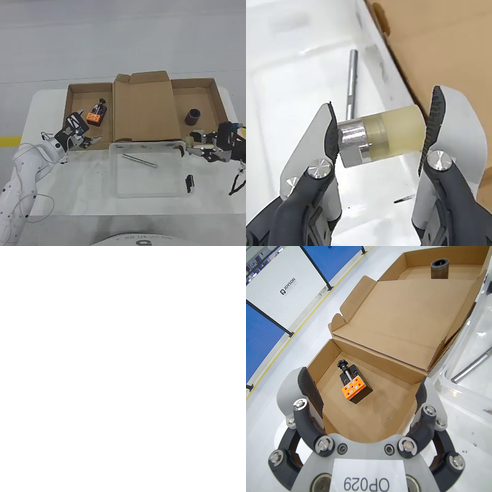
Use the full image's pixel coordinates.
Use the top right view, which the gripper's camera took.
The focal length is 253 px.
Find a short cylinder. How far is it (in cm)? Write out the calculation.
Location: (380, 141)
Edge pixels: (376, 114), (386, 157)
Apparent size = √((386 − 376)² + (157 − 114)²) = 44 px
Real size ≈ 2.2 cm
Depth = focal length × real size ÷ apparent size = 253 × 2.2 ÷ 44 = 12.7 cm
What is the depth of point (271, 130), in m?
0.35
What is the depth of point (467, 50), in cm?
34.7
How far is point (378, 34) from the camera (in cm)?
31.3
